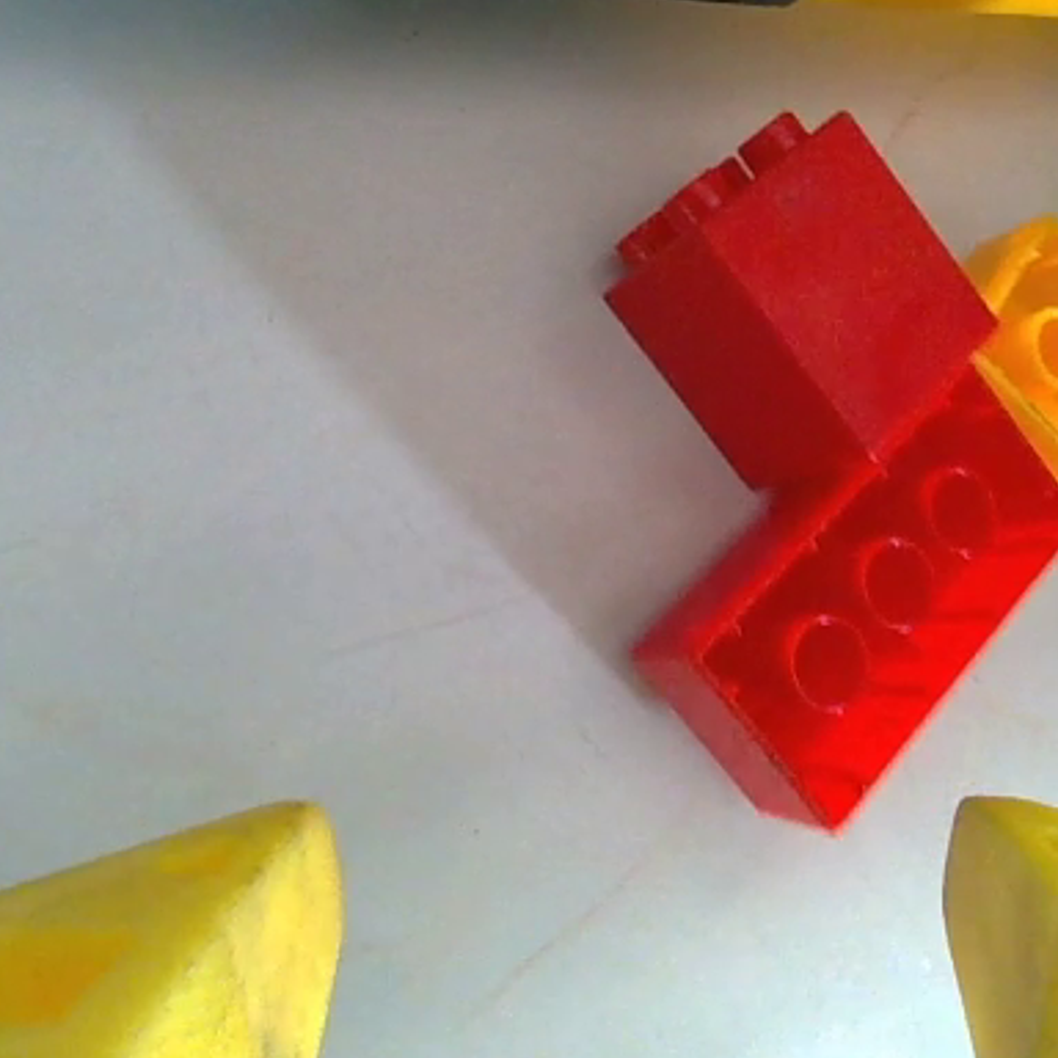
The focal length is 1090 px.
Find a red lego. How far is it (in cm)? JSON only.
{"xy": [792, 290], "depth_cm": 14.0}
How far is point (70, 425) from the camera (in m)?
0.132
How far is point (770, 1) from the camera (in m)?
0.152
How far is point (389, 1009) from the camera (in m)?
0.136
